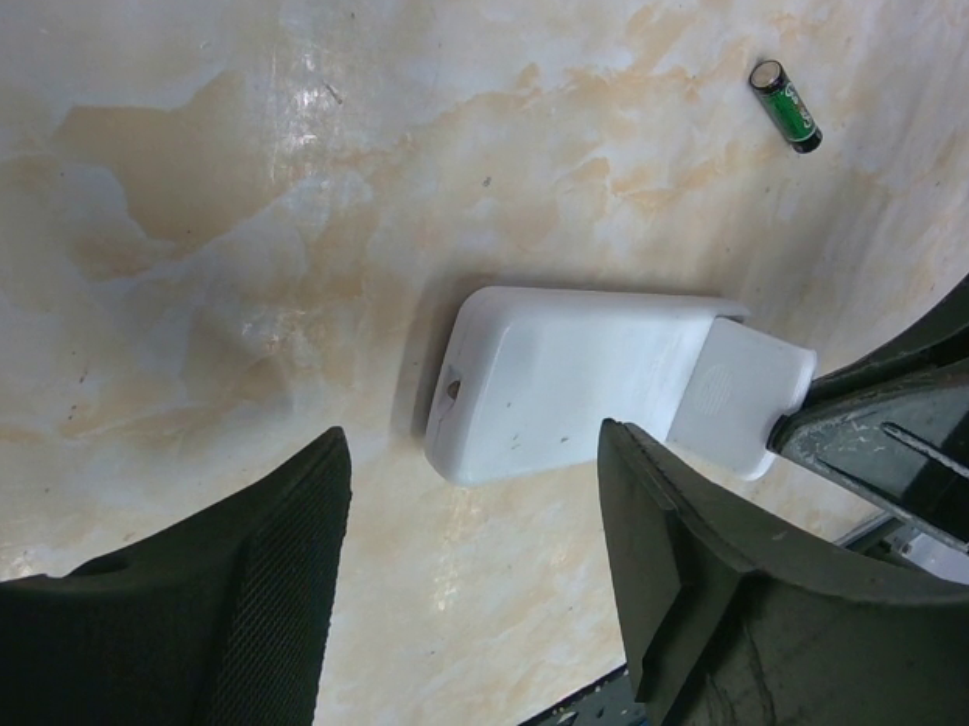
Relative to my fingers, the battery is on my right.
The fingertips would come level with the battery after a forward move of 4.5 in.
